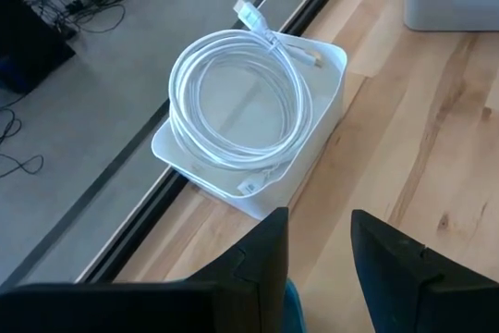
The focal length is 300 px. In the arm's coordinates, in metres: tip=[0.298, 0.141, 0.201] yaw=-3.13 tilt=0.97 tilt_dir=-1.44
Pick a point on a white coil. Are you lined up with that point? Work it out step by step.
White coil: at (239, 96)
Where the gripper would land if lowered vertically: (343, 316)
Offset right in the picture: about -0.104 m
Offset up in the picture: about 0.250 m
Picture right, in the arm's axes = (cos(yaw), sin(yaw)) = (cos(-3.13), sin(-3.13)) = (-1.000, -0.012)
Picture up, in the arm's axes = (-sin(yaw), cos(yaw)) = (0.012, -1.000)
Move = offset right * picture right + offset up * picture up = -0.104 * (-1.000, -0.012) + 0.250 * (0.012, -1.000) = (0.107, -0.249) m
Target = tip + move = (0.298, 0.141) + (0.107, -0.249) = (0.405, -0.108) m
Length of the move = sqrt(0.107^2 + (-0.249)^2) = 0.271 m
Lined up (within 0.02 m)? 0.271 >= 0.02, so no
